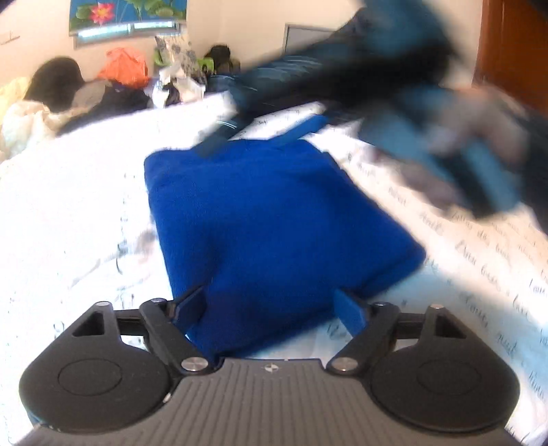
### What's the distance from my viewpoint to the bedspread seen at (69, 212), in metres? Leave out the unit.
0.231

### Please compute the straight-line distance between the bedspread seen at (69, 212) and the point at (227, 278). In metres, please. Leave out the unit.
0.227

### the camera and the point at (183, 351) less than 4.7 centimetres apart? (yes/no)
no

